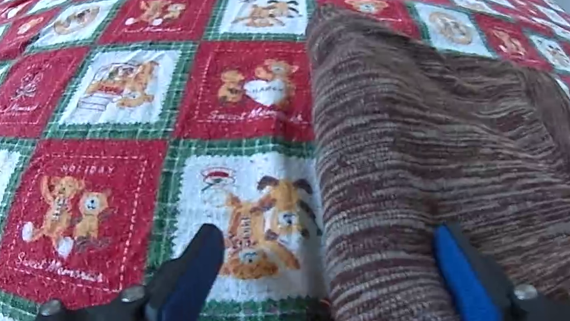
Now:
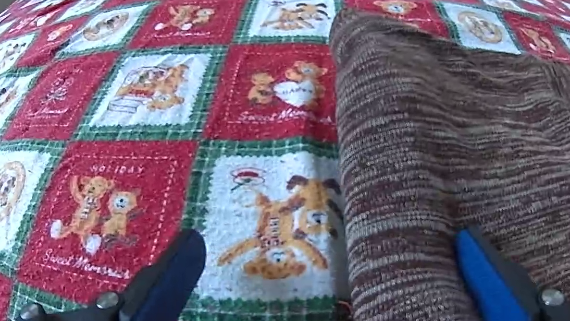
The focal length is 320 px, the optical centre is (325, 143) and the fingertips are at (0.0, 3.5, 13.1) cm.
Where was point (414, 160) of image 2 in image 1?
[394, 159]
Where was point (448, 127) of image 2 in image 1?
[428, 127]
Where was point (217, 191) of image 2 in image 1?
[187, 191]
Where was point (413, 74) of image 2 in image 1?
[393, 76]
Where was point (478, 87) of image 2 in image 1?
[453, 93]
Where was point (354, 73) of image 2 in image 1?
[333, 71]
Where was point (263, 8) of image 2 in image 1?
[234, 4]
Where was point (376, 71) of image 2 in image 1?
[356, 70]
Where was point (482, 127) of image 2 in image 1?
[464, 125]
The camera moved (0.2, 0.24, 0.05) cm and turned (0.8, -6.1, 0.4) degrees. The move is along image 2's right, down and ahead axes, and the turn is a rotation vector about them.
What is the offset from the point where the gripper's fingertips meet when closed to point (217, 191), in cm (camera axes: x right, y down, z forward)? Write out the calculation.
Same point in image 1: (187, 191)
Lens distortion: small
With the camera's turn undone = (187, 191) rotated by (-0.8, 6.1, -0.4) degrees = (226, 194)
Parallax in x = 226 - 217 = 9 px, too small to triangulate
Depth: about 14.1 cm
Right of the camera: about -5.0 cm
Down from the camera: about 2.2 cm
From the fingertips = (right, down, depth) - fingertips = (-5.0, 2.2, 14.1) - (0.0, 3.5, 13.1) = (-5.0, -1.3, 1.0) cm
Is that point where the fingertips would close? maybe
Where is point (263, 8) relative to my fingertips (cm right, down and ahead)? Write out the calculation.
Same point in image 1: (234, 4)
Lens distortion: too large to triangulate
Depth: about 27.3 cm
Right of the camera: about -5.7 cm
Down from the camera: about -12.4 cm
From the fingertips = (right, down, depth) - fingertips = (-5.7, -12.4, 27.3) - (0.0, 3.5, 13.1) = (-5.7, -15.9, 14.2) cm
Is that point where the fingertips would close? no
